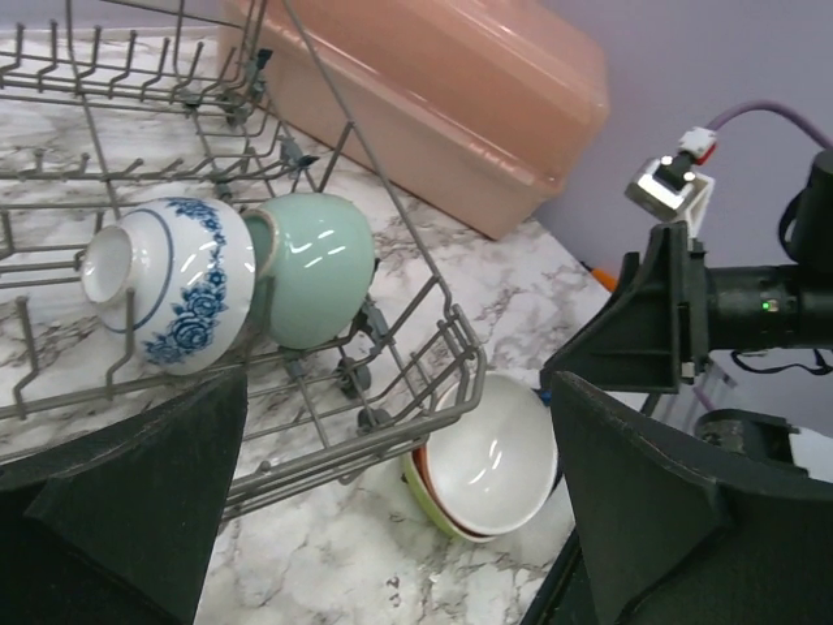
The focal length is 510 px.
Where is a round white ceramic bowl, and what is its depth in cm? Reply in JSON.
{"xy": [180, 250], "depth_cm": 28.9}
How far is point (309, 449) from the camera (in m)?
0.395
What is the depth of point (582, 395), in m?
0.122
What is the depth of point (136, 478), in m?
0.091
